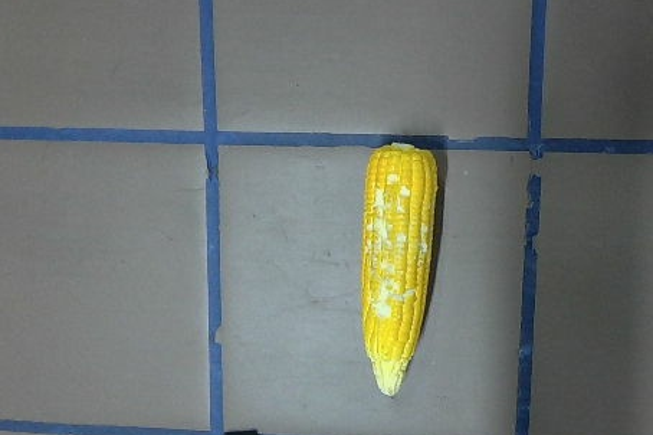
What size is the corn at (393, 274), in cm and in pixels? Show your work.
Real span ~ 18.5 cm
Edge pixels: (384, 393), (404, 145)
Span in the image = sqrt((404 - 384)**2 + (393 - 145)**2) = 249 px
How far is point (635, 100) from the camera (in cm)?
47.4
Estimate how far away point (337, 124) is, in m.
0.49
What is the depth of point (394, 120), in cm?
48.8
